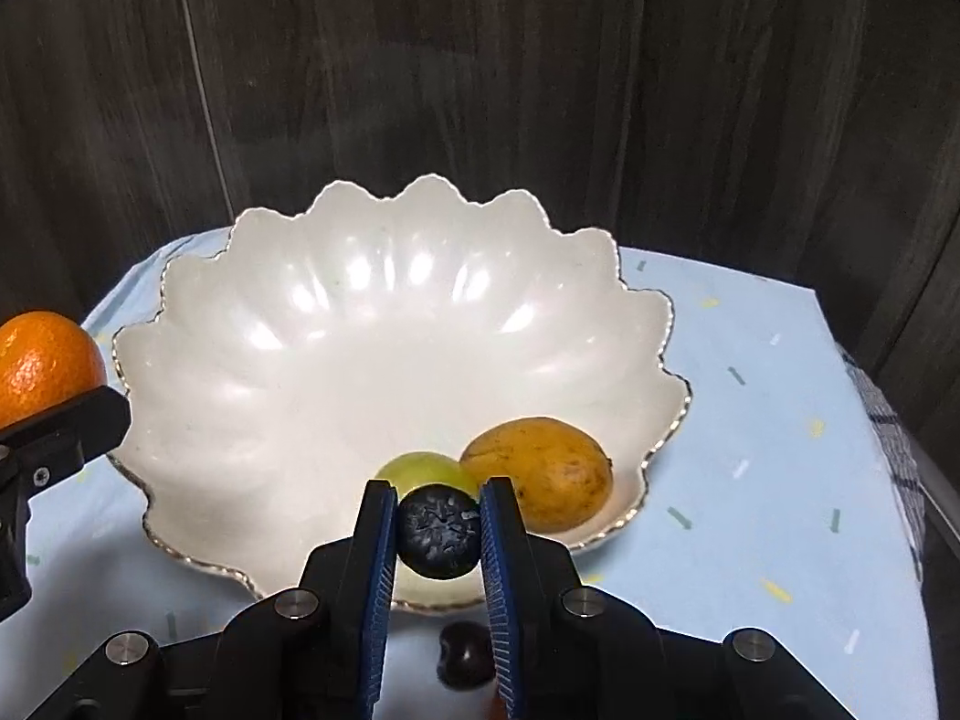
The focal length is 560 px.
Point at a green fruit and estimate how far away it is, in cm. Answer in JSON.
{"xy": [409, 471], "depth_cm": 22.1}
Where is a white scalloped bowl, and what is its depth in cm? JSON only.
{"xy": [359, 331], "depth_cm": 34.8}
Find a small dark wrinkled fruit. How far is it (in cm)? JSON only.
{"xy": [439, 533], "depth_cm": 10.8}
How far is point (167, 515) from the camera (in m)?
0.202
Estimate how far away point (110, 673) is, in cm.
5.7
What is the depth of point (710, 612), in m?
0.213
